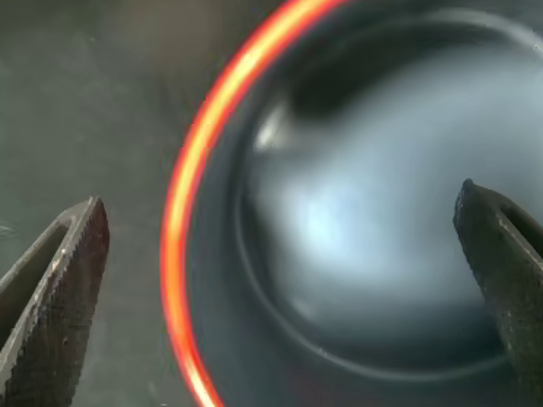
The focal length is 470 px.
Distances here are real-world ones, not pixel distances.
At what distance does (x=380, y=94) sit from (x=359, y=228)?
0.05 m

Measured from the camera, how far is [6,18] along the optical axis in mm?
148

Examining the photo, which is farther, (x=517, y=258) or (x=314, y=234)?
(x=314, y=234)

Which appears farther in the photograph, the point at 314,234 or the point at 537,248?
the point at 314,234

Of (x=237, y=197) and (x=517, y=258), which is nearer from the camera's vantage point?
(x=517, y=258)

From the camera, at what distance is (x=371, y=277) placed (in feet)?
0.56

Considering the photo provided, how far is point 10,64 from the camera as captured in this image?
0.15 m

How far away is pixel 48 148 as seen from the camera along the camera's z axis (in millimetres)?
154

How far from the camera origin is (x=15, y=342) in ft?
0.24

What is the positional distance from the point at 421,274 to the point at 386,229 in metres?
0.02

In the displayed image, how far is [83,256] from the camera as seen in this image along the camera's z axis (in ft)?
0.33

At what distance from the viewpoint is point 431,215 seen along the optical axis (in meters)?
0.17

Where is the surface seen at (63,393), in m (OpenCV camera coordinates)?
(-0.040, 0.037, 0.088)

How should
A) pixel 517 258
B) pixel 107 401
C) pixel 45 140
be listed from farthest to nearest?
pixel 107 401
pixel 45 140
pixel 517 258

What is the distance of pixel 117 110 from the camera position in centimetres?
15.2

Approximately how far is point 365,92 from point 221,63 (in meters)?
0.05

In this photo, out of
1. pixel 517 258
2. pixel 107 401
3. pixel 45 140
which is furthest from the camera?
pixel 107 401

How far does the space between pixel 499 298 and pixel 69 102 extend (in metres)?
0.14

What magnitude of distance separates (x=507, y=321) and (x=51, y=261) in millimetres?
95

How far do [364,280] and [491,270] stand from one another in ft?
0.22

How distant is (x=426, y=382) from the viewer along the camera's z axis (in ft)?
0.57

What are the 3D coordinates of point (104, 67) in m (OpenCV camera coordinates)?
(-0.054, -0.043, 0.150)

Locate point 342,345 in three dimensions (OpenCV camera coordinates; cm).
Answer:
(2.6, 5.2, 17.1)
